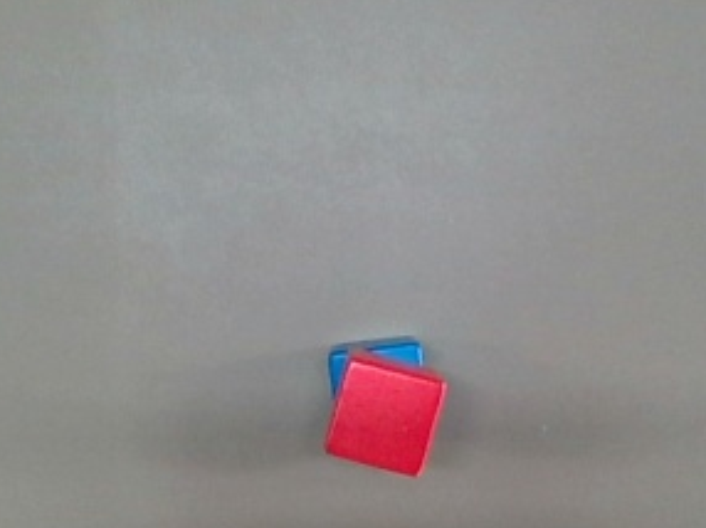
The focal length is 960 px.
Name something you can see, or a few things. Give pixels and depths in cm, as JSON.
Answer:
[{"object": "blue cube", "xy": [408, 354], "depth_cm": 50.3}, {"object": "red block", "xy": [386, 418], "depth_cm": 45.7}]

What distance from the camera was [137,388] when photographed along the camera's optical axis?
55.5cm

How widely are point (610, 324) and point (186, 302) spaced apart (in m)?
0.246

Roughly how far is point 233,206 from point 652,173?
24.0 cm

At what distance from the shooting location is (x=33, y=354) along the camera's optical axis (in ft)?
1.819

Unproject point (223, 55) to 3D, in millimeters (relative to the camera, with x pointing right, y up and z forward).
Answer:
(-73, 116, 552)

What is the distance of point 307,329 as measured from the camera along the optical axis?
0.554 meters

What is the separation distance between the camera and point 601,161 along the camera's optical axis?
1.812 feet

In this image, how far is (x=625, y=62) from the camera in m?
0.552

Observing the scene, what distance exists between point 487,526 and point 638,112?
25.5cm

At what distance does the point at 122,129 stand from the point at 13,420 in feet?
0.593

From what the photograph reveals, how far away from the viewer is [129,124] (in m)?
0.552

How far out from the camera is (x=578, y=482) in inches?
21.87

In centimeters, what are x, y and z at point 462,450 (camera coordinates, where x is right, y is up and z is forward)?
(6.5, -11.0, 55.5)

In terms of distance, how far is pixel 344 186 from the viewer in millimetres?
553
